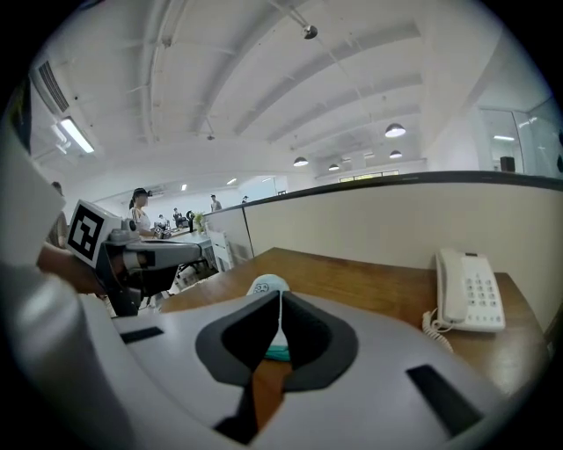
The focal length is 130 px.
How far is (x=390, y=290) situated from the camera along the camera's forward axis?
10.30 inches

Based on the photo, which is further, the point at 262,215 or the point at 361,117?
the point at 361,117

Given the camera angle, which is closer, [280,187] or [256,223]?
[256,223]

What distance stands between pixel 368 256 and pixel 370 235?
0.253ft

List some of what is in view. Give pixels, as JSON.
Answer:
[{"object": "pouch", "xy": [266, 284]}]

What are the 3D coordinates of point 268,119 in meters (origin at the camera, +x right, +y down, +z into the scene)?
(-0.449, -3.109, 3.250)

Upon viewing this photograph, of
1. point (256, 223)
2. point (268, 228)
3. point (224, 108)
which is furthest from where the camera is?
point (224, 108)

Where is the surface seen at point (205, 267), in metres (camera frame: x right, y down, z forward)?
(-1.522, 0.821, 2.281)

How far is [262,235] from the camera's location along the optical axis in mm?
819

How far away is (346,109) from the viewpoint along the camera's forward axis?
2.910 meters

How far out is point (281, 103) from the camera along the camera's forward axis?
8.941 ft

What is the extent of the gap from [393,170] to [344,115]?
108.93 inches

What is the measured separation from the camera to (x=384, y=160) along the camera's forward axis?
13.461 ft

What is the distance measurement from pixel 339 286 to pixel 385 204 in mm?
277

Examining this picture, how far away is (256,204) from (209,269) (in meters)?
2.078

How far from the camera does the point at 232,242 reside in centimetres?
121.2

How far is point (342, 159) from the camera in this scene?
5.034 meters

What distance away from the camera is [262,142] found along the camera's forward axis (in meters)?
4.172
